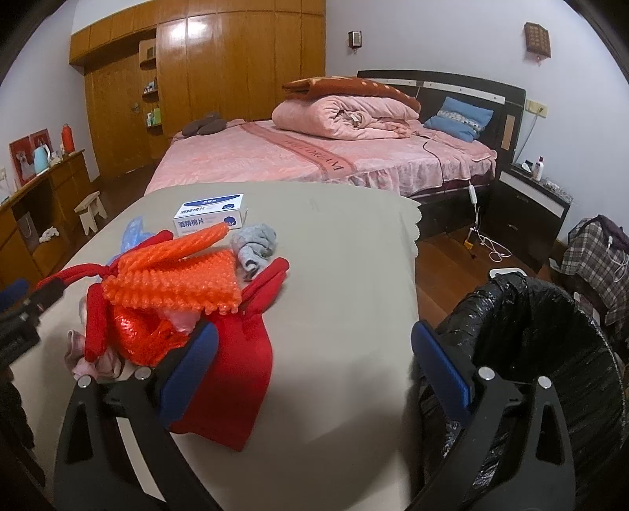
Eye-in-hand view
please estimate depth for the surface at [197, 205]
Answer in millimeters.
That's 327 mm.
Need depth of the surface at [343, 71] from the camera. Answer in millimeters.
Somewhere near 2391 mm.
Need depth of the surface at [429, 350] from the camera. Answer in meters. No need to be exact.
I'd estimate 0.09 m.
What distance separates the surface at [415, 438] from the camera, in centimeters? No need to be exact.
Estimated at 12 cm.
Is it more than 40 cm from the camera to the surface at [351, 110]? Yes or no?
yes
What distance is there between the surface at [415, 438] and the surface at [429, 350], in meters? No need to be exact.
0.09 m or so.
